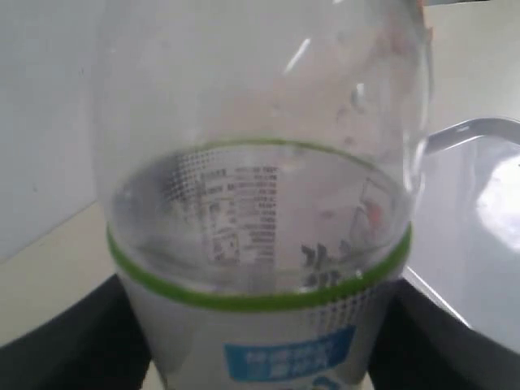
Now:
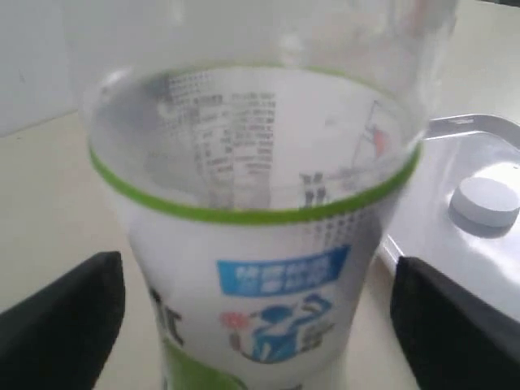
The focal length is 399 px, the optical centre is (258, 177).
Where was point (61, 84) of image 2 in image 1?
[71, 185]
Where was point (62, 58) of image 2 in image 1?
[67, 162]
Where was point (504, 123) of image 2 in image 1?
[500, 122]
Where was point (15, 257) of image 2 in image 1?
hidden
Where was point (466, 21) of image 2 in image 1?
[442, 28]
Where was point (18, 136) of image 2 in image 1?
[40, 244]
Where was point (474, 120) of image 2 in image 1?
[470, 126]
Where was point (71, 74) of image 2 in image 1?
[79, 174]
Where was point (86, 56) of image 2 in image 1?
[89, 155]
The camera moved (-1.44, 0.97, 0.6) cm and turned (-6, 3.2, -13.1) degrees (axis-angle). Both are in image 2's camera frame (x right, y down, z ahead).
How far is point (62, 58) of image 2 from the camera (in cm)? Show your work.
In image 1: (67, 162)
Lens distortion: small
Corrected for the turn = (67, 162) rotated by (6, -3.2, 13.1) degrees = (49, 71)
Disparity in x = 49 - 62 = -13 px
Pixels from centre = 49 - 258 = -209 px
Depth = (focal length * move right - pixels from centre * move ahead) / disparity = (399 * (-1.44) - (-209) * 0.6) / (-13) = (-574.56 - (-125.4)) / (-13) = -449.16 / (-13) = 34.6 cm
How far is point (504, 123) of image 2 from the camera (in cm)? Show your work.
In image 1: (500, 122)
Lens distortion: small
Corrected for the turn = (500, 122) rotated by (6, -3.2, 13.1) degrees = (484, 135)
Disparity in x = 484 - 504 = -20 px
Pixels from centre = 484 - 258 = 226 px
Depth = (focal length * move right - pixels from centre * move ahead) / disparity = (399 * (-1.44) - 226 * 0.6) / (-20) = (-574.56 - 135.6) / (-20) = -710.16 / (-20) = 35.5 cm
